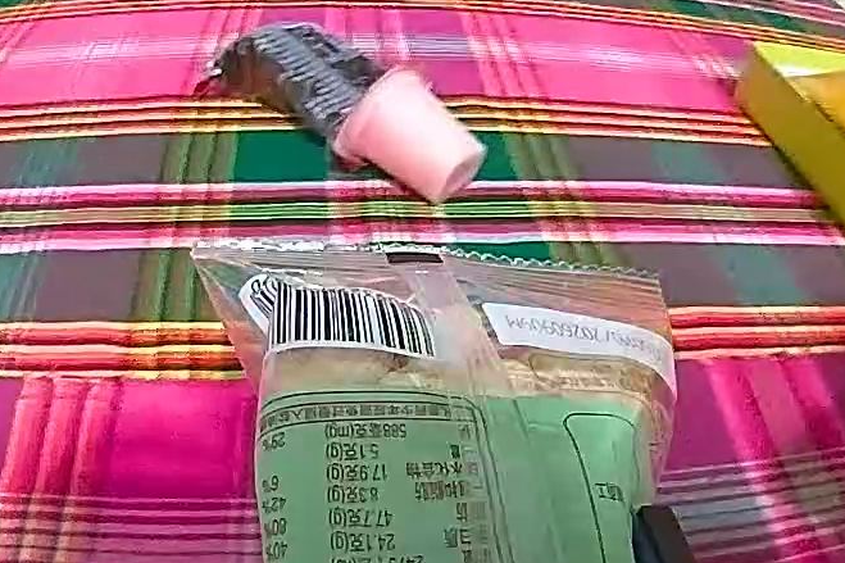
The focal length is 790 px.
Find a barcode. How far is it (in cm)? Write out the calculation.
Position in the image: (298, 314)
Endpoints: (254, 312), (429, 321)
Apparent size = sqrt((429 - 254)**2 + (321 - 312)**2) = 175 px
Real size ~ 2.4 cm
Depth = focal length * real size / apparent size = 790 * 2.4 / 175 = 10.8 cm
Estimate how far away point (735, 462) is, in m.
0.215
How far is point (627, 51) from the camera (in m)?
0.417
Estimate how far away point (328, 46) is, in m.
0.324
